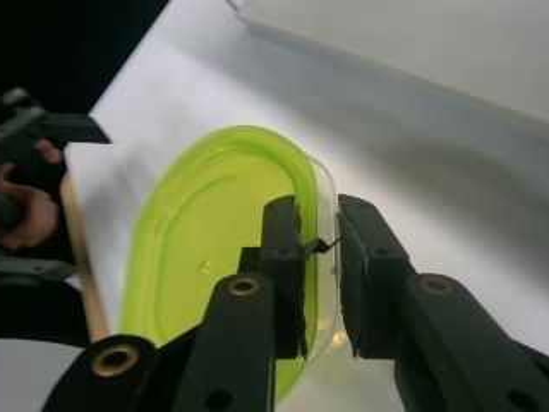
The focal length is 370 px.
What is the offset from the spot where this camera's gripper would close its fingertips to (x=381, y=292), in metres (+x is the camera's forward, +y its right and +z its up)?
(-0.036, 0.010, -0.011)

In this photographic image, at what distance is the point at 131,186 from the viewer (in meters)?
0.325

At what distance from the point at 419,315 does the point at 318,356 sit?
0.109m

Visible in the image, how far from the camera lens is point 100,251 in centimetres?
31.8

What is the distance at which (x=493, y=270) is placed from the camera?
0.433 feet

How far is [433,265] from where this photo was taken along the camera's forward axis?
146mm

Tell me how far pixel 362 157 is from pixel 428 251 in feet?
0.194

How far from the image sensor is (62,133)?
0.260m

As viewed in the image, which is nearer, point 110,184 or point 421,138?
point 421,138

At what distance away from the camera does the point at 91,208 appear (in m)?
0.357

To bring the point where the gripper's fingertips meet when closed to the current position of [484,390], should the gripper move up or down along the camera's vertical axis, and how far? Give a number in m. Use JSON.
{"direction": "down", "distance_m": 0.017}

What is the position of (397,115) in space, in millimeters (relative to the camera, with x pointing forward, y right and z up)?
(181, 60, 44)

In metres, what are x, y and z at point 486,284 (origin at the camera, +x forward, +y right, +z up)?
(0.132, 0.076, -0.028)

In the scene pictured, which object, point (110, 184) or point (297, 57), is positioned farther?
point (110, 184)

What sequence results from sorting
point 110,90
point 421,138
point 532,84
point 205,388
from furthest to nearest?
point 110,90 > point 421,138 > point 532,84 > point 205,388

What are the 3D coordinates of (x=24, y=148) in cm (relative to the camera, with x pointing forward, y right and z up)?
(25.9, -17.1, 4.0)

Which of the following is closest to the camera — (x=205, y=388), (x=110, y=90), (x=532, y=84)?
(x=205, y=388)

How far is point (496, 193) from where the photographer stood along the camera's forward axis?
0.460 ft

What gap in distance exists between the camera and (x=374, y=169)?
17.9 cm

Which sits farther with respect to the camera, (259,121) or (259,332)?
(259,121)

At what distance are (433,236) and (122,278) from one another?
0.226 m

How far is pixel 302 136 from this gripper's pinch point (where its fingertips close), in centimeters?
11.5

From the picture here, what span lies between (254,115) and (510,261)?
0.579ft

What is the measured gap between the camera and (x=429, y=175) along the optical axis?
16.0 cm

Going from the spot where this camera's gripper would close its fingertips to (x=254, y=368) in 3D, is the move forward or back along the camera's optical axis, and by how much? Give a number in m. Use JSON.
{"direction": "back", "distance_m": 0.059}

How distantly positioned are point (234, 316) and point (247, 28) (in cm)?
28.7
